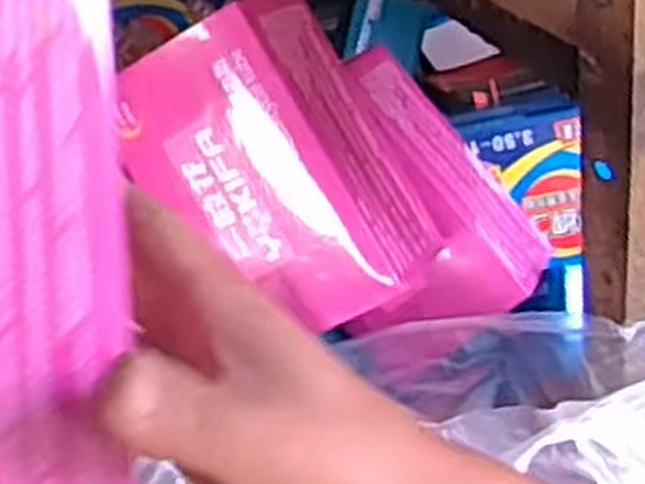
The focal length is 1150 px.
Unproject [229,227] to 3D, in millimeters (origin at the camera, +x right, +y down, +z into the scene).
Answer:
(-45, -8, 572)

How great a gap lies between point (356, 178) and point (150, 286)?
0.214m

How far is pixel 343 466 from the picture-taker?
33.2cm

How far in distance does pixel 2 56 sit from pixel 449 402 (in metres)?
0.350

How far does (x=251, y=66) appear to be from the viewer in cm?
53.9

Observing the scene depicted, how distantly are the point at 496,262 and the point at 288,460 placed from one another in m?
0.318

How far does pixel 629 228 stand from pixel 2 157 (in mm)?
286

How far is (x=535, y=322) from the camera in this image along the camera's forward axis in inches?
22.96

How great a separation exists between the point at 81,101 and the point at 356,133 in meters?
0.277

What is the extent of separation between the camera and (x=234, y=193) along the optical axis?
1.852 feet

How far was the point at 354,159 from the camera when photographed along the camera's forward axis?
56.3 cm

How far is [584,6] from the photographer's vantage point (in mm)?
425

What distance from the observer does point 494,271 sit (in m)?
0.615

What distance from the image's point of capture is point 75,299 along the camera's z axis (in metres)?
0.310

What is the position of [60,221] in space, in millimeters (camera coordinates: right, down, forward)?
(-68, -6, 309)

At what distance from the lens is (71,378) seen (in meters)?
0.308

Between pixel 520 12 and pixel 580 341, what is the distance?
18.5 centimetres

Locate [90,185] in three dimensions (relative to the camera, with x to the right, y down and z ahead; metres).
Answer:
(-0.061, -0.015, 0.315)
